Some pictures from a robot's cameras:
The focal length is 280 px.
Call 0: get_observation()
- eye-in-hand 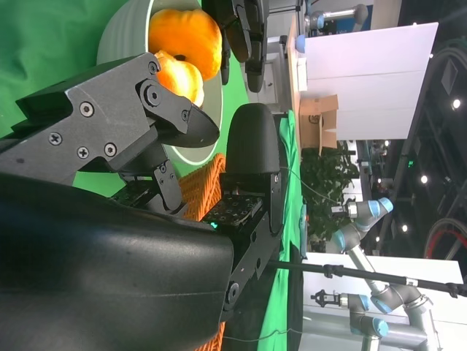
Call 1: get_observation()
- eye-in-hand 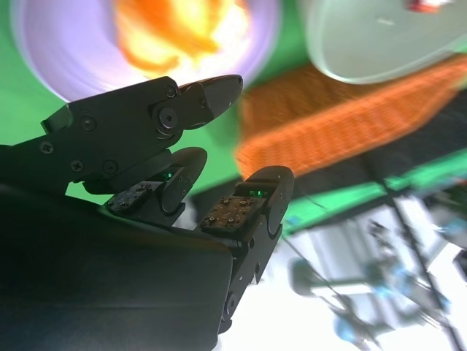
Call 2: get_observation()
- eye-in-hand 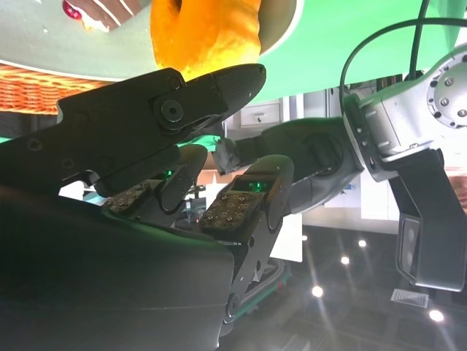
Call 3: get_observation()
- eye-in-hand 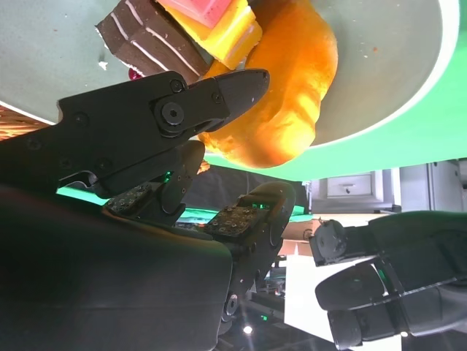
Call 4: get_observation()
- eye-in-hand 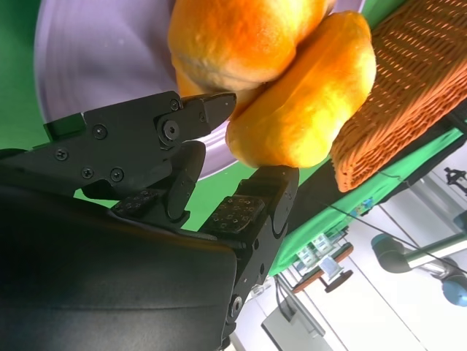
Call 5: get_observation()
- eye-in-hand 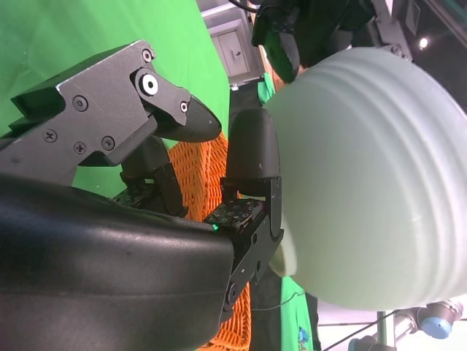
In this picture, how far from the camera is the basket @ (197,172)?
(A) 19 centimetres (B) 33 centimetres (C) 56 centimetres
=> B
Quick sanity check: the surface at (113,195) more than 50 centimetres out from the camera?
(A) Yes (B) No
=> B
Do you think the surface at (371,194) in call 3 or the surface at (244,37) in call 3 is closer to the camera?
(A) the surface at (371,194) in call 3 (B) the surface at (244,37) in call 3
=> B
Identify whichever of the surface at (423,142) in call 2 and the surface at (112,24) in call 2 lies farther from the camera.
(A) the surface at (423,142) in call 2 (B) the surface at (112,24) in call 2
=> B
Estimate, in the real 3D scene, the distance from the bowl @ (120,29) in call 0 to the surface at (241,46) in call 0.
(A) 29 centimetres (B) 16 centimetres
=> B
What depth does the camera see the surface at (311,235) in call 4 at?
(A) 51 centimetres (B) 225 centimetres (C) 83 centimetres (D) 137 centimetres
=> C
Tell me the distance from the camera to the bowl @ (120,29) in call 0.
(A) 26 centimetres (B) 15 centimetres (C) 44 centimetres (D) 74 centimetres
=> A
